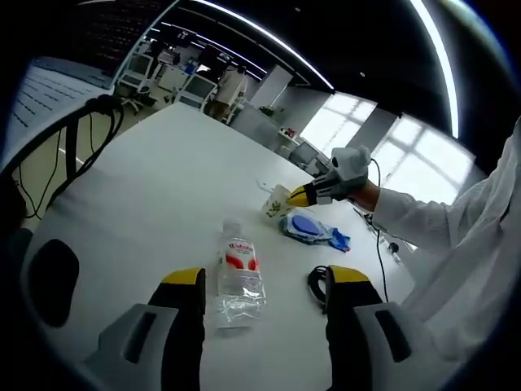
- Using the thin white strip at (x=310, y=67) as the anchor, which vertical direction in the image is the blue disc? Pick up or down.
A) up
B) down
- B
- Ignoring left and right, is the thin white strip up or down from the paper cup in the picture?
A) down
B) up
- B
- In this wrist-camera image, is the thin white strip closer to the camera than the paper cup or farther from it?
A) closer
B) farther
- B
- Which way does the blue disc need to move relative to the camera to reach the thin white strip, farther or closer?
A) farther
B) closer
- A
